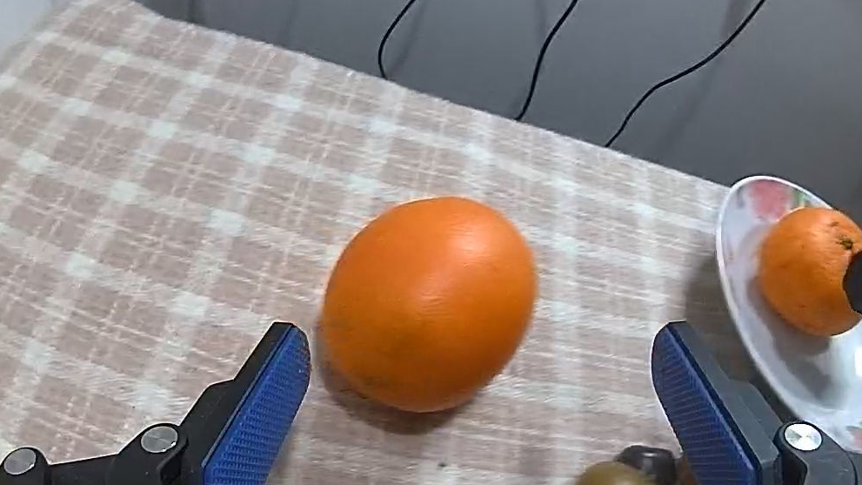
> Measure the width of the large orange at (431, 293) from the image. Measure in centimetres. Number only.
6.0
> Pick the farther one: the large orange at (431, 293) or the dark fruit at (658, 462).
dark fruit
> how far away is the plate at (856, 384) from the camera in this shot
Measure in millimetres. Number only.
238
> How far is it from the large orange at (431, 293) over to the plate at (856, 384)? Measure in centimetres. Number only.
26.3
